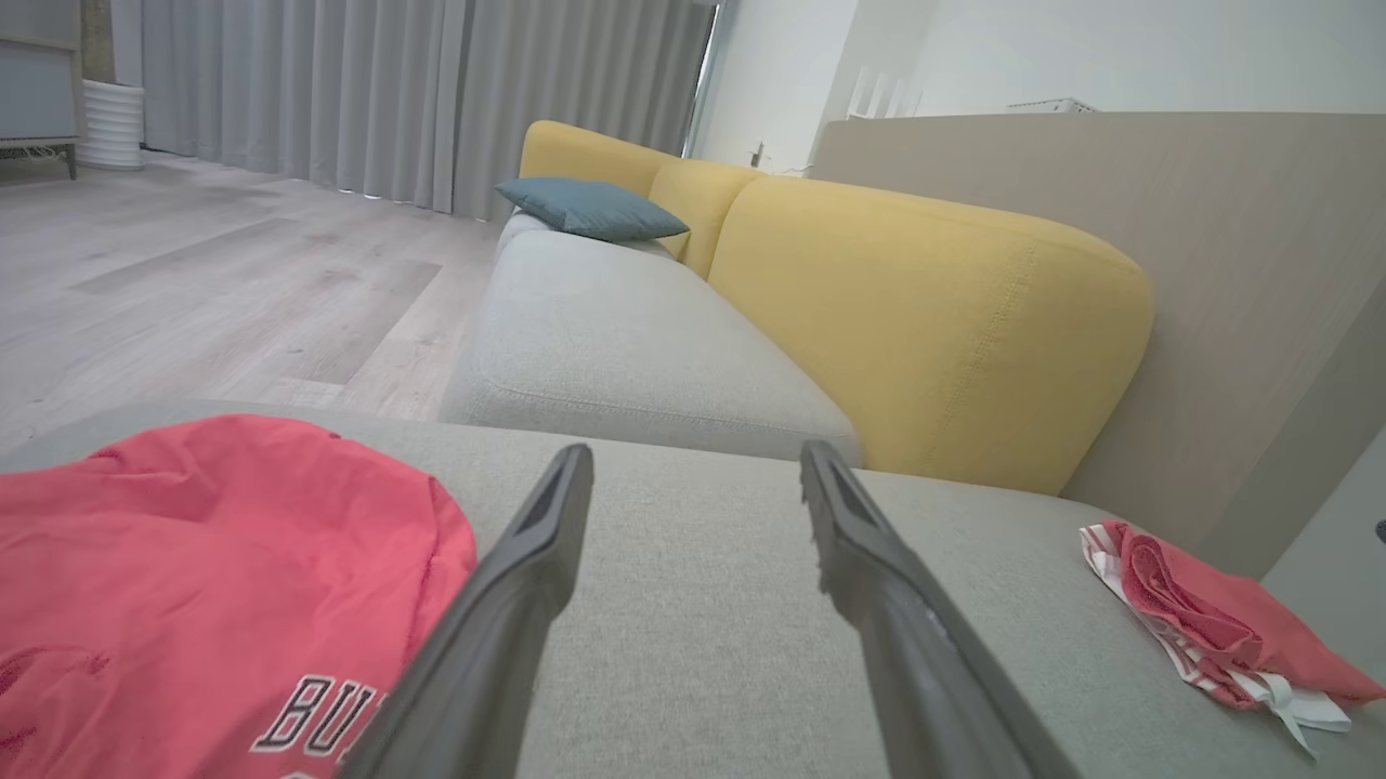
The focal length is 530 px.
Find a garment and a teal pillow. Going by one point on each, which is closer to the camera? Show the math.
Garment: pixel (1243, 650), depth ≈ 33.4 cm
Teal pillow: pixel (589, 209), depth ≈ 160.5 cm
Comparison: 33.4 < 160.5
Closer to the camera: garment
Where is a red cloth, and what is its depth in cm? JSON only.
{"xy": [238, 558], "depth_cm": 21.4}
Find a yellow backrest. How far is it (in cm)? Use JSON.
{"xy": [959, 315], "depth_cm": 68.6}
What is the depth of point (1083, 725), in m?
0.288
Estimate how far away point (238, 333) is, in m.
1.218
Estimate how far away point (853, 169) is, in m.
1.576
